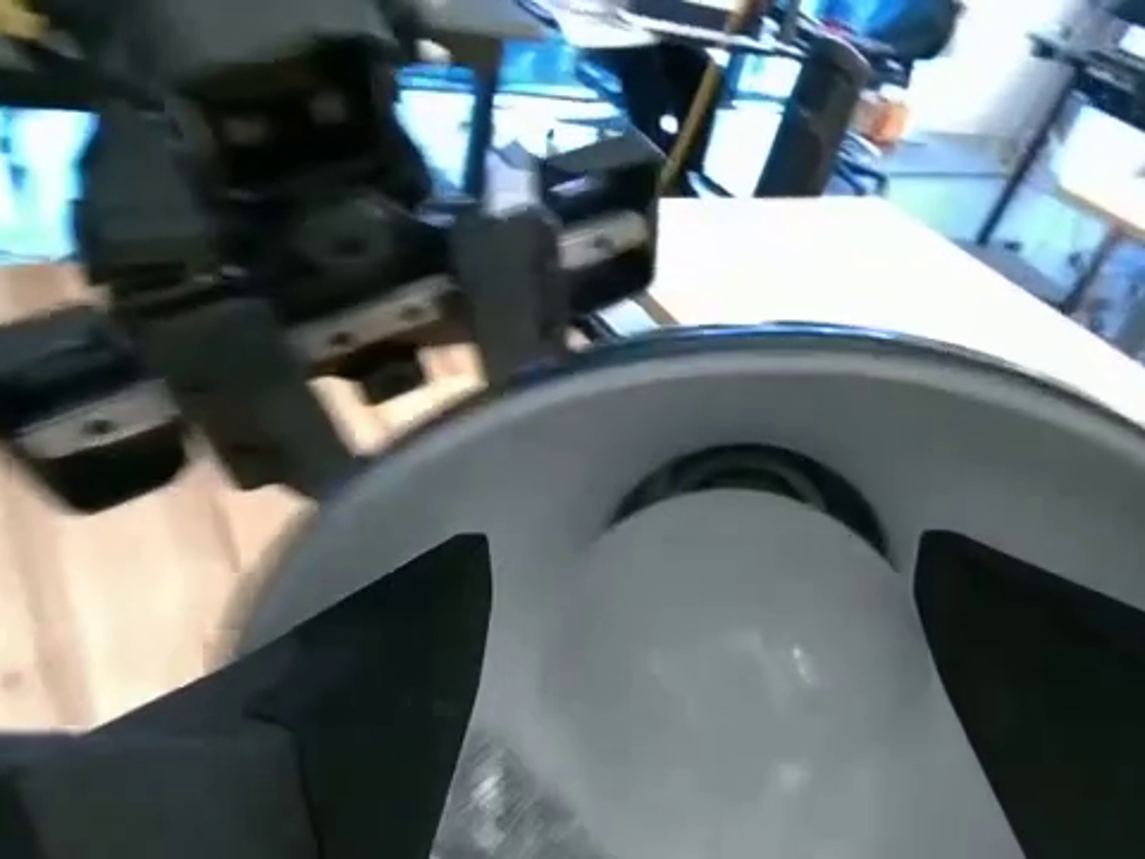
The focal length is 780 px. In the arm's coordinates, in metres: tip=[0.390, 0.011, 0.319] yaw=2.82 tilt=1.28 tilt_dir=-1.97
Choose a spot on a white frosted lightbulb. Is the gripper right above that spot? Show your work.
White frosted lightbulb: pixel (731, 595)
Where the gripper would land: (634, 737)
Gap right in the picture ≈ 0.011 m
Gap up in the picture ≈ 0.015 m
Picture right, in the arm's axes = (cos(yaw), sin(yaw)) = (cos(2.82), sin(2.82)) = (-0.949, 0.316)
Picture up, in the arm's axes = (-sin(yaw), cos(yaw)) = (-0.316, -0.949)
Move = gap right * picture right + gap up * picture up = 0.011 * (-0.949, 0.316) + 0.015 * (-0.316, -0.949) = (-0.015, -0.011) m
Goal = tip + move = (0.390, 0.011) + (-0.015, -0.011) = (0.375, 0.000) m
Length of the move = sqrt((-0.015)^2 + (-0.011)^2) = 0.019 m
Lined up (within 0.02 m)? 0.019 < 0.02, so yes
